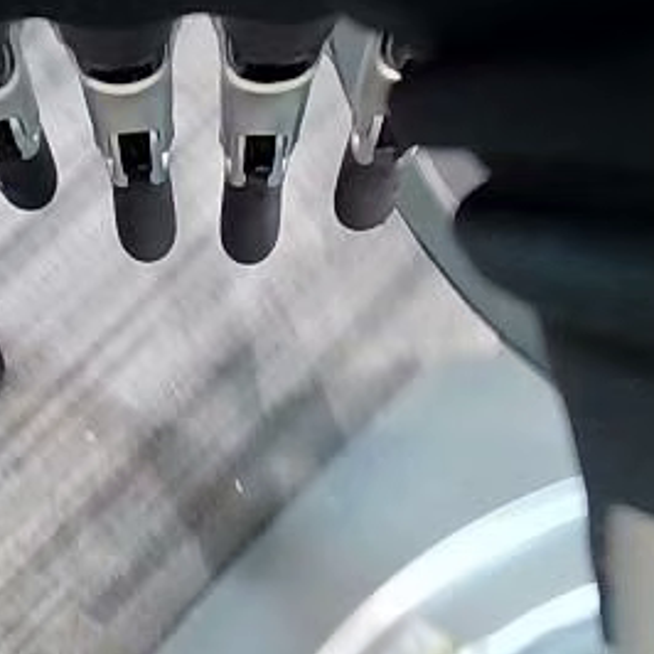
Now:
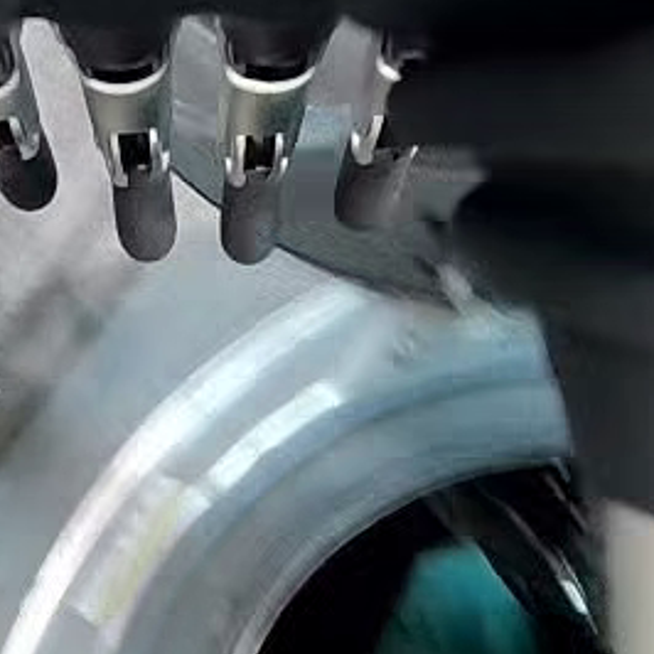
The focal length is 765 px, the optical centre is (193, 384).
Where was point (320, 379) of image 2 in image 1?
hidden
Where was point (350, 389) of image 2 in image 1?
out of view
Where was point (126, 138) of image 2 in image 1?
on the gripper
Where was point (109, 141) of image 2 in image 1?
on the gripper
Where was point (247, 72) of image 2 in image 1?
on the gripper
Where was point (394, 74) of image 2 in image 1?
on the gripper
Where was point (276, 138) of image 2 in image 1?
on the gripper
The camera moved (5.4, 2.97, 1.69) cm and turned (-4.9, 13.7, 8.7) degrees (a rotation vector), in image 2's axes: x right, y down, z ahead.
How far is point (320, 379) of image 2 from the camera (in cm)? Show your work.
Match in image 1: hidden, so can't triangulate
Depth by eye ~ 39.6 cm
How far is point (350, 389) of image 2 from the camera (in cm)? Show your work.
Match in image 1: out of view, so can't triangulate
Depth by eye ~ 38.7 cm
